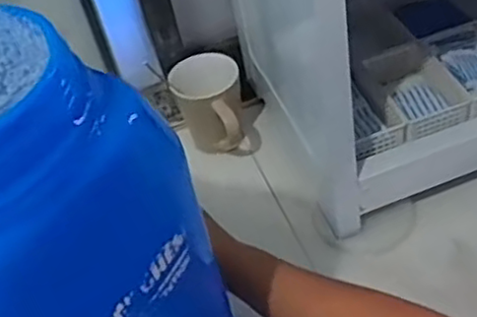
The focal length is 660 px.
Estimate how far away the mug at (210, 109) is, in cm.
76.5
